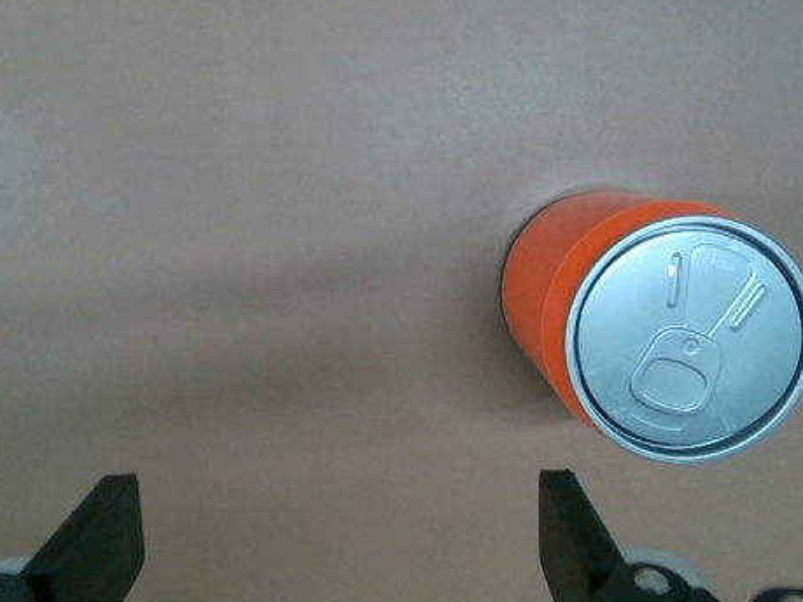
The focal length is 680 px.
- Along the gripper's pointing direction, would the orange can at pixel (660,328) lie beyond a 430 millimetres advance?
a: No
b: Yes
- a
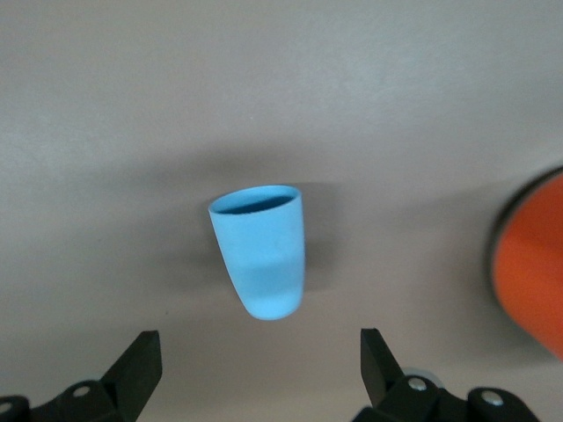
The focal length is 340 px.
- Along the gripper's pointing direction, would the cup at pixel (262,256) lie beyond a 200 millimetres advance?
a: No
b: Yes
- a
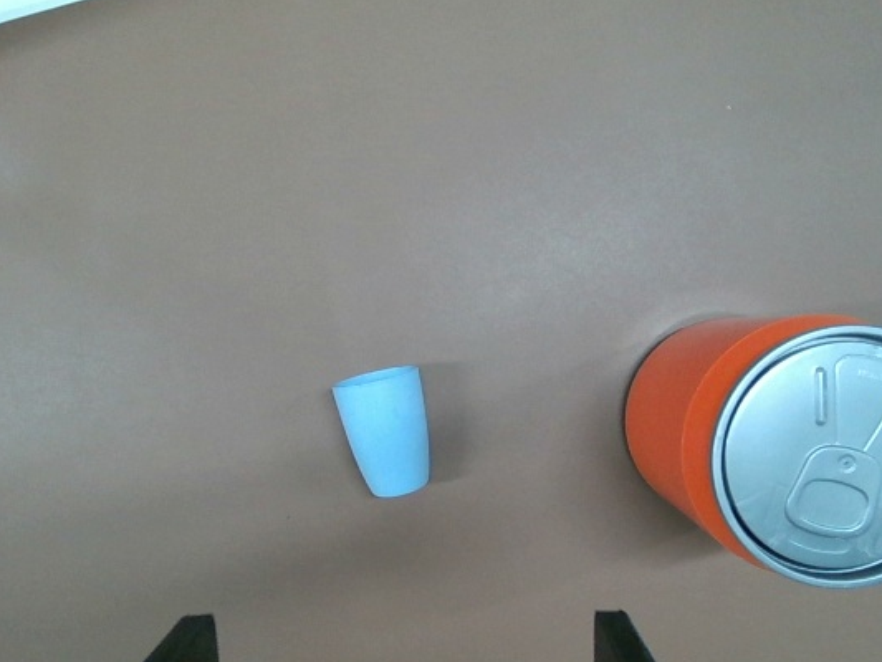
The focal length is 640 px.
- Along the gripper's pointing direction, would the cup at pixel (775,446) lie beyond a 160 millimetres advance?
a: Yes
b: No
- a
